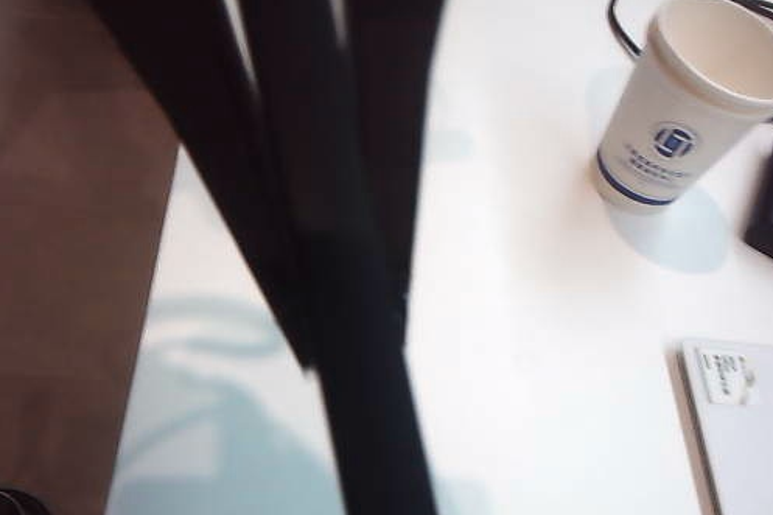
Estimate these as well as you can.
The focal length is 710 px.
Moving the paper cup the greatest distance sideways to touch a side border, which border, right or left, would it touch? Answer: left
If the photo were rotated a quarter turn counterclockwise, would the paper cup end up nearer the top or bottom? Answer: top
